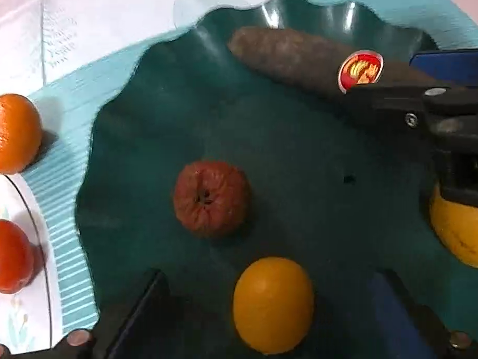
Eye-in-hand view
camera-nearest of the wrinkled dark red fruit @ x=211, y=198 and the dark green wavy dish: the wrinkled dark red fruit
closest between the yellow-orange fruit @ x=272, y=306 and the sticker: the yellow-orange fruit
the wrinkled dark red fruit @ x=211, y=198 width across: 30 mm
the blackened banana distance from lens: 148 mm
